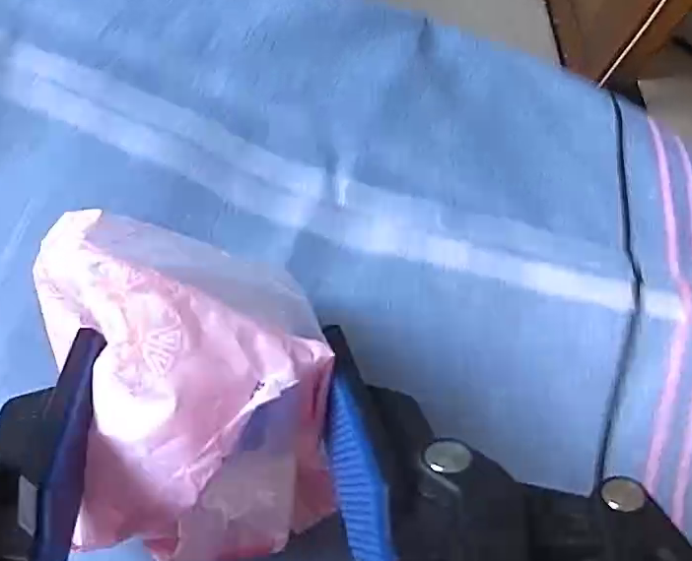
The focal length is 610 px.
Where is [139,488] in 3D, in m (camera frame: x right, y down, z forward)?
(-0.033, 0.036, 0.094)

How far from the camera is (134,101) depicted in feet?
0.609

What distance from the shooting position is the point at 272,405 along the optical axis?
0.100m

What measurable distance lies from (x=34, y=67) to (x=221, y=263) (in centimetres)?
11.8

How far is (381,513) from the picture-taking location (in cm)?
8.0

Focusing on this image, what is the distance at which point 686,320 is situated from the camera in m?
0.197

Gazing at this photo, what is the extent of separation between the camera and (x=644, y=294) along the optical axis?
20.1 centimetres

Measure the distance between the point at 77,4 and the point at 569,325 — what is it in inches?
8.40

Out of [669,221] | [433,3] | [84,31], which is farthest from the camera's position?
[433,3]

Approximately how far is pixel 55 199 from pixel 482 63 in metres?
0.186

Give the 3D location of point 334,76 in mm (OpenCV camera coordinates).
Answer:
(-3, -76, 219)

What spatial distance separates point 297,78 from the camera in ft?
0.697

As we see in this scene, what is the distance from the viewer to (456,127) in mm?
226

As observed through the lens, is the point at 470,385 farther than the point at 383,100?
No

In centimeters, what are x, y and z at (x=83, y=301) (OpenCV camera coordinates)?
(-4.8, 0.5, 10.4)

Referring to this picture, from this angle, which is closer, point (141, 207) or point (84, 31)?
point (141, 207)

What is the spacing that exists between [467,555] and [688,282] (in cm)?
18.1

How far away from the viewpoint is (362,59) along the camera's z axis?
0.228 metres

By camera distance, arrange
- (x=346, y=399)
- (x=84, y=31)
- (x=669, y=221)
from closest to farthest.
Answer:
(x=346, y=399)
(x=84, y=31)
(x=669, y=221)

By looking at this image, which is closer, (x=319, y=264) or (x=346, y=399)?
(x=346, y=399)

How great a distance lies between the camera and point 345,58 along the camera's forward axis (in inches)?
8.89

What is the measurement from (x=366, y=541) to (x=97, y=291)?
0.209ft

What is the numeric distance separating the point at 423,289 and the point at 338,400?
87 mm
